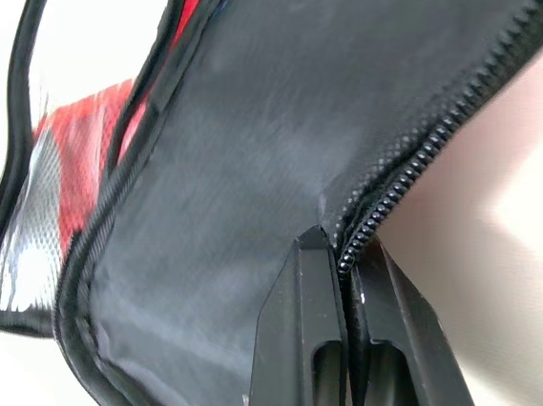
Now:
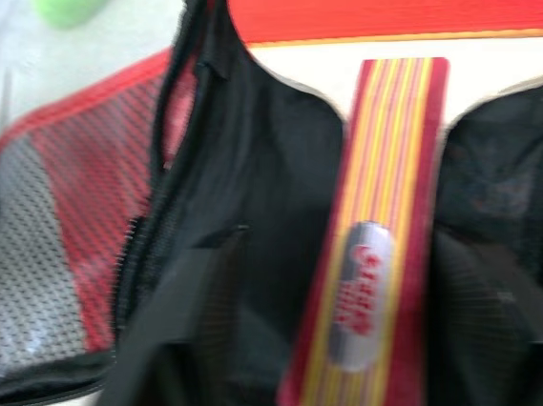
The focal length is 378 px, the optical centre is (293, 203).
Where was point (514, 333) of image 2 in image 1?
on the gripper
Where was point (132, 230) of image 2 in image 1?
[92, 231]
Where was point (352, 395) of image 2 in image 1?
out of view
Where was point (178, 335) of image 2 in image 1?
on the gripper
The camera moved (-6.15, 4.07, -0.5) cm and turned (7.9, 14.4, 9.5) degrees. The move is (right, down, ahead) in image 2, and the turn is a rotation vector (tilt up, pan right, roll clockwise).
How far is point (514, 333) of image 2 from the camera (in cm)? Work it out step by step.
Same point in image 1: it moves with the camera, so can't triangulate
Depth by eye ≈ 6.3 cm
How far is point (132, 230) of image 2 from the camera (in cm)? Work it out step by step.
Same point in image 1: (92, 231)
Lens distortion: small
With the camera's turn undone = (92, 231) rotated by (-7.9, -14.4, -9.5) degrees = (-46, 345)
Parallax in x = -46 − 132 = -178 px
Pixels from centre = -46 − 293 = -339 px
Depth = (focal length × move right − pixels from centre × move ahead) / parallax = (378 × (-6.15) − (-339) × (-0.5)) / (-178) = (-2324.7 − 169.5) / (-178) = -2494.2 / (-178) = 14.0 cm
